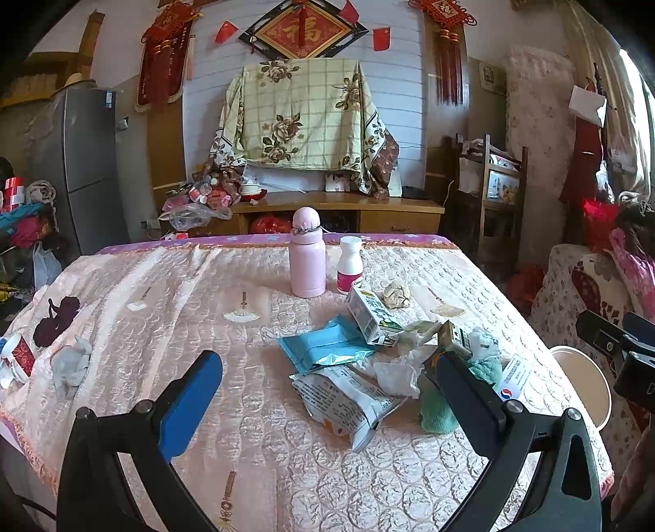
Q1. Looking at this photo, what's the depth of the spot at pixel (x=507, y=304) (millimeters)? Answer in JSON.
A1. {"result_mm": 449}

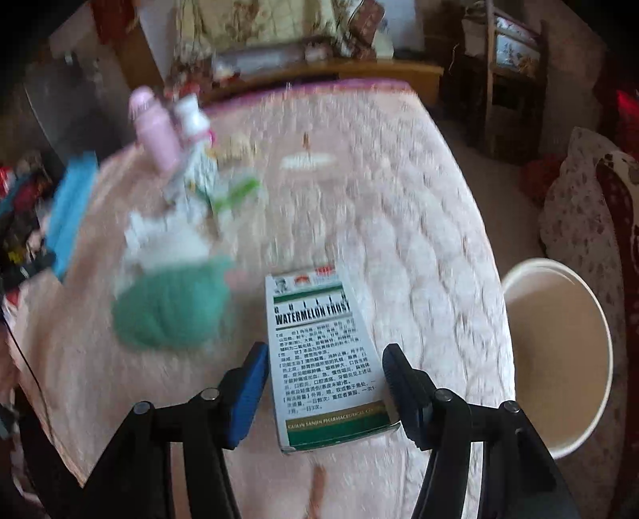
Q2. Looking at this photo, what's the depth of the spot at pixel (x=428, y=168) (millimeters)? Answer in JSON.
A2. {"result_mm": 236}

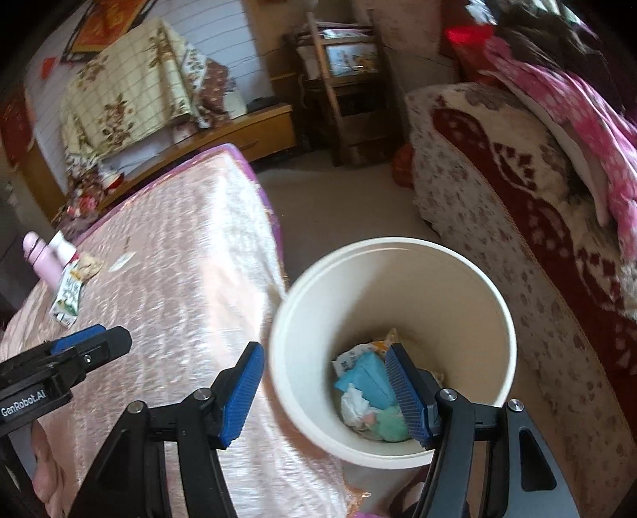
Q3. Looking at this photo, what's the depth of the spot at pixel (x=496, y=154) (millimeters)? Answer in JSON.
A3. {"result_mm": 326}

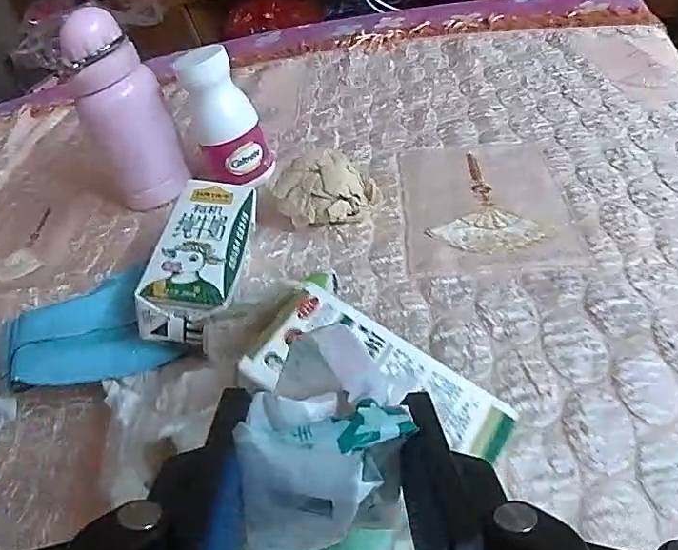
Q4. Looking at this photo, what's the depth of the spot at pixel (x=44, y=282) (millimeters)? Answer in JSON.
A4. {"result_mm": 421}

